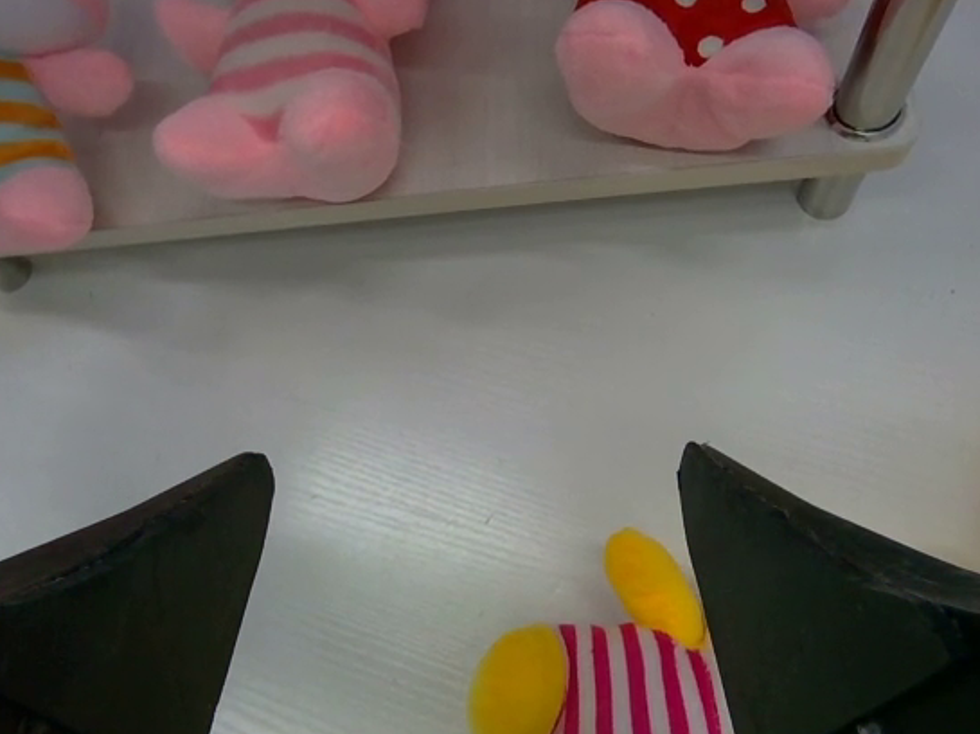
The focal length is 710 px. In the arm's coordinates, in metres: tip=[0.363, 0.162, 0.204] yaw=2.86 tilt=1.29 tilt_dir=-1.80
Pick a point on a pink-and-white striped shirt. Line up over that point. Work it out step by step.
Pink-and-white striped shirt: at (641, 729)
Going straight down, the gripper lands at: (562, 577)
Error right in the picture ≈ 0.029 m
Error up in the picture ≈ -0.057 m
Picture right, in the arm's axes = (cos(yaw), sin(yaw)) = (cos(2.86), sin(2.86)) = (-0.961, 0.278)
Picture up, in the arm's axes = (-sin(yaw), cos(yaw)) = (-0.278, -0.961)
Move = error right * picture right + error up * picture up = 0.029 * (-0.961, 0.278) + (-0.057) * (-0.278, -0.961) = (-0.012, 0.063) m
New position = tip + move = (0.363, 0.162) + (-0.012, 0.063) = (0.351, 0.225) m
Distance to move = sqrt((-0.012)^2 + 0.063^2) = 0.064 m
Lined up to begin with (within 0.02 m)? 0.064 >= 0.02, so no
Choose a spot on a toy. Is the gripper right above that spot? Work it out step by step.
Toy: at (13, 9)
Going straight down, the gripper lands at: (562, 577)
Error right in the picture ≈ -0.214 m
Error up in the picture ≈ 0.228 m
Picture right, in the arm's axes = (cos(yaw), sin(yaw)) = (cos(2.86), sin(2.86)) = (-0.961, 0.278)
Picture up, in the arm's axes = (-sin(yaw), cos(yaw)) = (-0.278, -0.961)
Move = error right * picture right + error up * picture up = -0.214 * (-0.961, 0.278) + 0.228 * (-0.278, -0.961) = (0.142, -0.279) m
New position = tip + move = (0.363, 0.162) + (0.142, -0.279) = (0.505, -0.117) m
Distance to move = sqrt(0.142^2 + (-0.279)^2) = 0.313 m
Lined up (within 0.02 m)? 0.313 >= 0.02, so no
